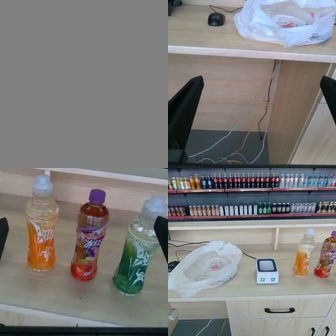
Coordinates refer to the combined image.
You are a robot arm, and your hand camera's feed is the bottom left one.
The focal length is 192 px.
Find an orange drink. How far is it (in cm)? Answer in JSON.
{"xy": [42, 237], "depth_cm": 37.8}
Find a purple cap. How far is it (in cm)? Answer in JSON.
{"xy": [97, 196], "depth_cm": 27.5}
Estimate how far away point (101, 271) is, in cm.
44.1
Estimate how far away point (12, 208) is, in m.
0.652
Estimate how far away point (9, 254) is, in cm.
47.3
